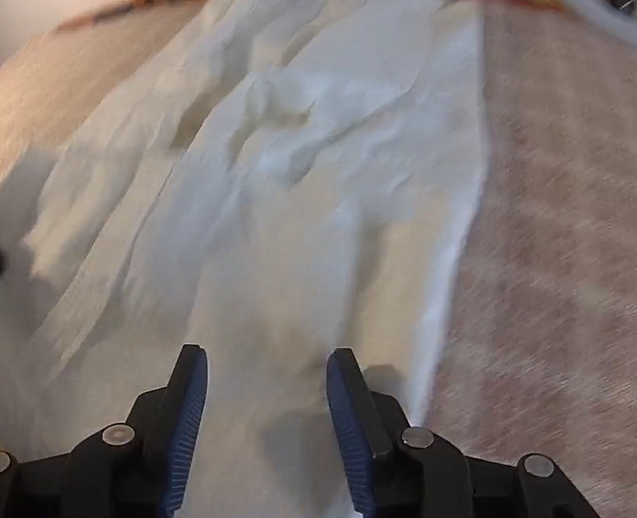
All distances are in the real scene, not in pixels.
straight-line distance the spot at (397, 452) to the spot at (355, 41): 268 millimeters
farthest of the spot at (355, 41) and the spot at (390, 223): The spot at (355, 41)
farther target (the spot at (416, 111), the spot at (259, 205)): The spot at (416, 111)
